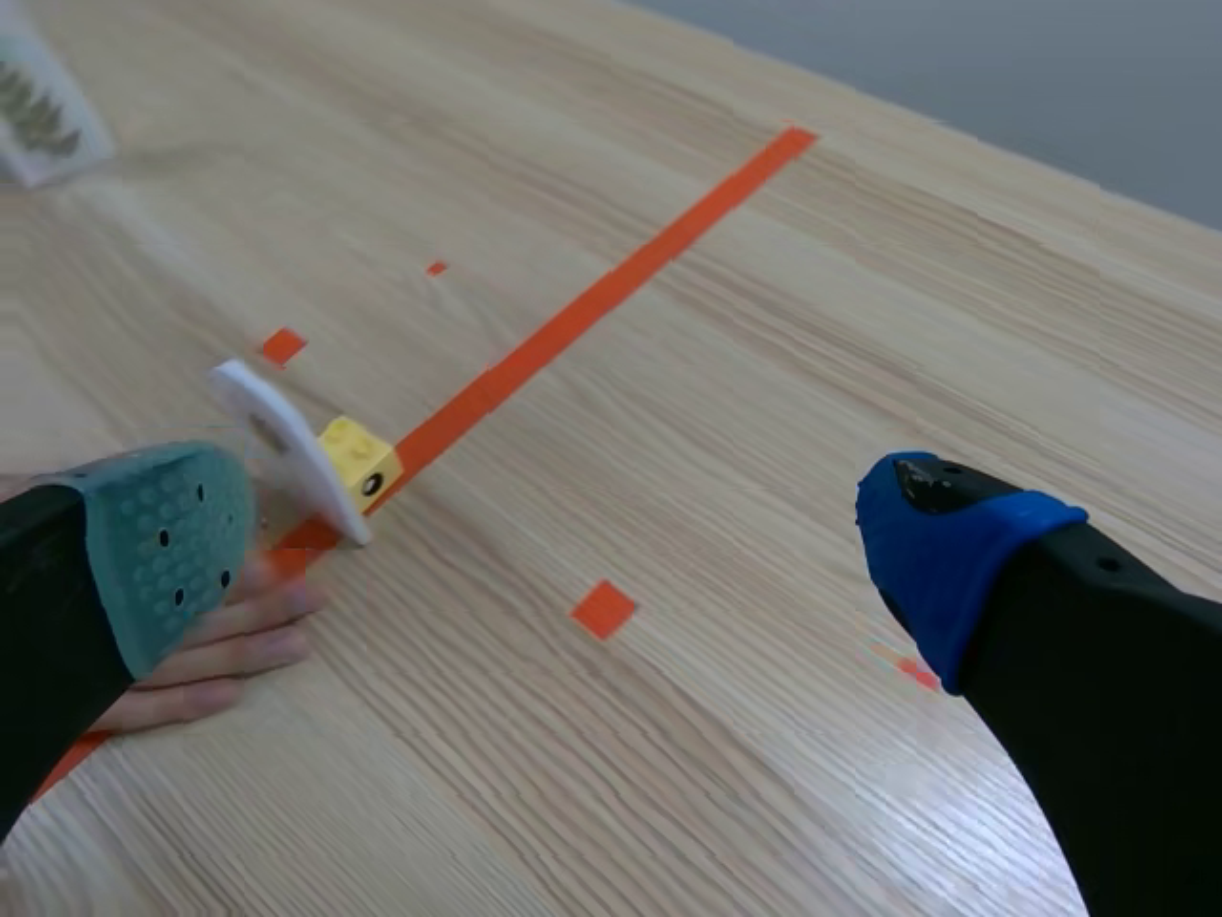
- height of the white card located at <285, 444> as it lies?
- Approx. 77 millimeters
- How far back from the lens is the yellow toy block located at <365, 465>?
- Approx. 311 millimeters
